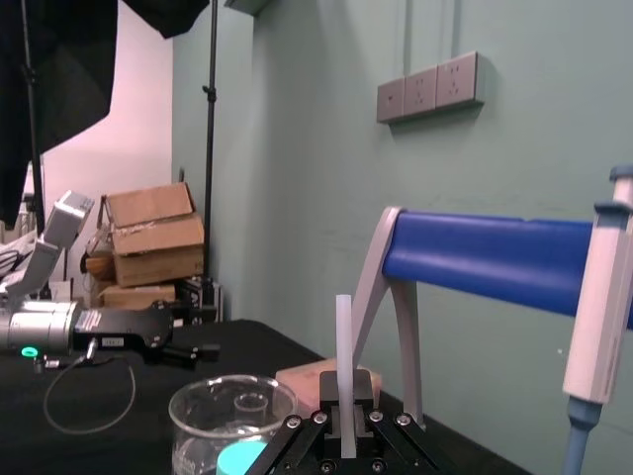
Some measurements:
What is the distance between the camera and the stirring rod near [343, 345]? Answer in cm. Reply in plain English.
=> 16.5cm.
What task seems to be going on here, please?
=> The robot seems to be handling a thin rod near a glass beaker, perhaps to stir something in it.
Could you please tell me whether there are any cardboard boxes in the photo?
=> Yes, there are cardboard boxes in the background on the left.
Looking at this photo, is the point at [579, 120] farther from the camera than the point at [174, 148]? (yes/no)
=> no
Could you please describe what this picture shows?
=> A gripper holds a thin whitish rod near a glass beaker on a black-covered table, with a blue rack holding a pipette on the right, another robot arm on the left, and cardboard boxes in the background.
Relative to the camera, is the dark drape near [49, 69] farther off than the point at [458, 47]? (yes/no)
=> yes
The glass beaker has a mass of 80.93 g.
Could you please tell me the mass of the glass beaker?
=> The glass beaker has a mass of 80.93 g.
